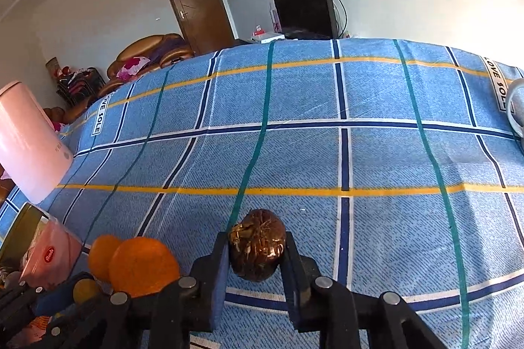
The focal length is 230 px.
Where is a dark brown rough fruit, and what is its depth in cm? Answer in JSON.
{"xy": [256, 241], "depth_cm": 9.7}
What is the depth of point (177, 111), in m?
0.269
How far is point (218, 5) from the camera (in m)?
3.223
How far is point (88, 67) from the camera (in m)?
2.955
